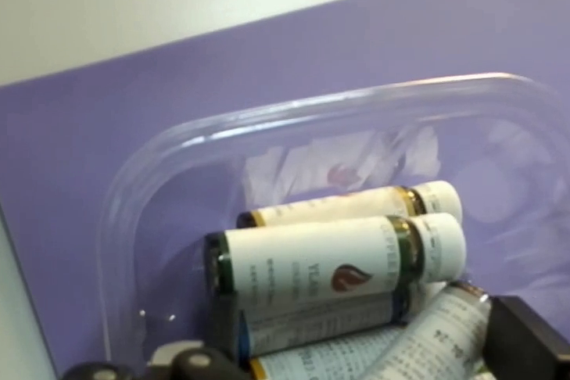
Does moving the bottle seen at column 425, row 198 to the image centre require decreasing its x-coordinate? Yes.
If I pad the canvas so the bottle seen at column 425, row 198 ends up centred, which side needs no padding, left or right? Left.
